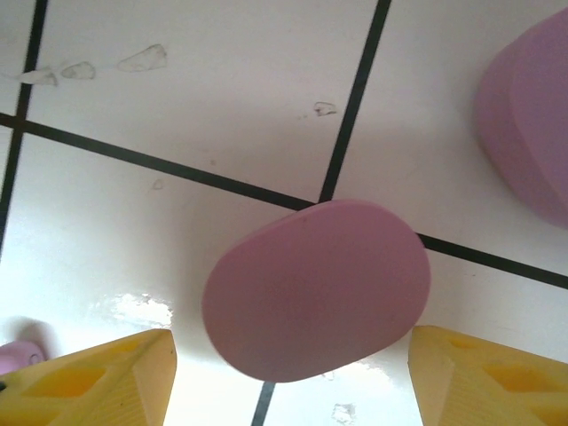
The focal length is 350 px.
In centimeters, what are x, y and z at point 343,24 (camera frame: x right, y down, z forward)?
(1.7, -5.7, 10.3)

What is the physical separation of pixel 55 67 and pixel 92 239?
0.179 feet

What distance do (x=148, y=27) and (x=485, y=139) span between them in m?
0.105

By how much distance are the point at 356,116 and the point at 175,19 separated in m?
0.062

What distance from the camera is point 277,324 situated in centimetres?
9.1

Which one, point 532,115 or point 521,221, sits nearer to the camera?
point 532,115

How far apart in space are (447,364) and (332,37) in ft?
0.299

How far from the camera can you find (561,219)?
0.304 feet

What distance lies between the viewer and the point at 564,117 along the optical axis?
0.082m

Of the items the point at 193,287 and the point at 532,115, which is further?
the point at 193,287

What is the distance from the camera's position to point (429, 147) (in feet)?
0.346

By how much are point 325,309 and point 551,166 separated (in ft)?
0.213

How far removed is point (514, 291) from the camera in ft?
0.358

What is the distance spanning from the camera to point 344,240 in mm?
87

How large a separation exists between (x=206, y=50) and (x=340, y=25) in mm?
41

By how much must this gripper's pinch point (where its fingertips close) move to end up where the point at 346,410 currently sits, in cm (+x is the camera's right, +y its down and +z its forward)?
(1.9, 3.0, 2.3)

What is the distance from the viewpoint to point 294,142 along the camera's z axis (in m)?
0.107

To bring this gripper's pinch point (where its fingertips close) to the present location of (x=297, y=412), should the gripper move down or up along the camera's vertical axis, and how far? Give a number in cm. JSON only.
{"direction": "down", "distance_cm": 3.1}

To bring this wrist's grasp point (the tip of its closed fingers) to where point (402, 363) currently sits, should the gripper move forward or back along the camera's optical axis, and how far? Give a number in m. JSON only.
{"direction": "forward", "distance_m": 0.020}

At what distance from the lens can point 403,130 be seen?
4.14 inches

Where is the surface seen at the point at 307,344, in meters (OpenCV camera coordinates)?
(0.006, 0.034, 0.092)

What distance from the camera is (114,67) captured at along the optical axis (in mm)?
107

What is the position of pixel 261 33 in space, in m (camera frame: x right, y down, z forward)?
(-0.007, -0.055, 0.104)

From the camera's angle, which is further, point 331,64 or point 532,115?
point 331,64

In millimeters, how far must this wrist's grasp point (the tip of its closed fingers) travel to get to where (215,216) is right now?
45
